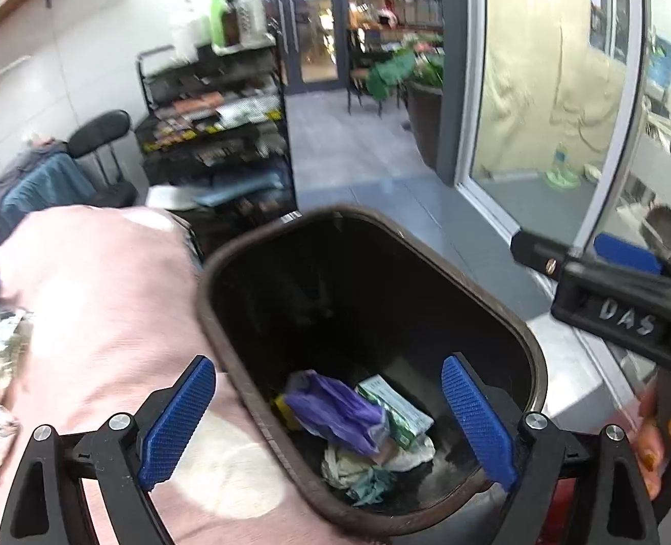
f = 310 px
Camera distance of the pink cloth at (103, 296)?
That's 188 millimeters.
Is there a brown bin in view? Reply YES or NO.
YES.
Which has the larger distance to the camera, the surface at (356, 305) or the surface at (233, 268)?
The surface at (356, 305) is the more distant one.
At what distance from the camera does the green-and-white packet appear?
409 millimeters from the camera.
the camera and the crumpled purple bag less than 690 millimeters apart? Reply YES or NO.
YES.
